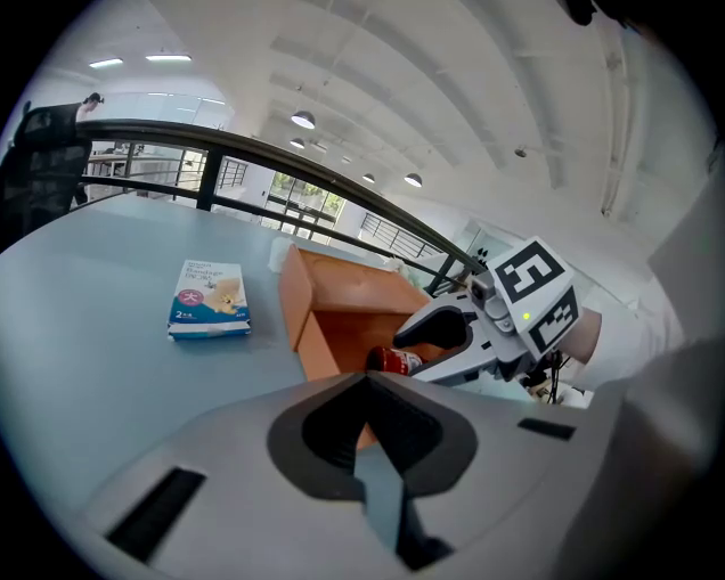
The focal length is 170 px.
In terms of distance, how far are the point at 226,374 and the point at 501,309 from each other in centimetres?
26.7

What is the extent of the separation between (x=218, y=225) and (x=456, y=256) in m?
1.299

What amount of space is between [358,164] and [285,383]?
19.099 feet

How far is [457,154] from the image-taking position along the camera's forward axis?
127.86 inches

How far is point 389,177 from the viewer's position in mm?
4858

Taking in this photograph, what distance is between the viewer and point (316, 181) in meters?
0.560

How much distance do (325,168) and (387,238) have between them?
5145 millimetres

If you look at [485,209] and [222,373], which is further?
[485,209]

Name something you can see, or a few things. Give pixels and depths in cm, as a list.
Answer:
- bottle (393, 360): 17.5 cm

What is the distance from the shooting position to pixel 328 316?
0.639ft

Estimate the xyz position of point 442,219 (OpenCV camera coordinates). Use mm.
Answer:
(2356, -2080, 4546)

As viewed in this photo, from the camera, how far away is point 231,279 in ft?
0.685

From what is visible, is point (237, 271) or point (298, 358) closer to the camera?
point (298, 358)

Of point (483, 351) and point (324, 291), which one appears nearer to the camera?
point (483, 351)

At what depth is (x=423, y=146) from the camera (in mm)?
3343

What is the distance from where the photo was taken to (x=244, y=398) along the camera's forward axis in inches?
4.59

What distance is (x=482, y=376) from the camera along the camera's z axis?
314 millimetres

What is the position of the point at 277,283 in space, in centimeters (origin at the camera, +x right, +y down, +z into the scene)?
(-15.0, -1.2, 28.4)
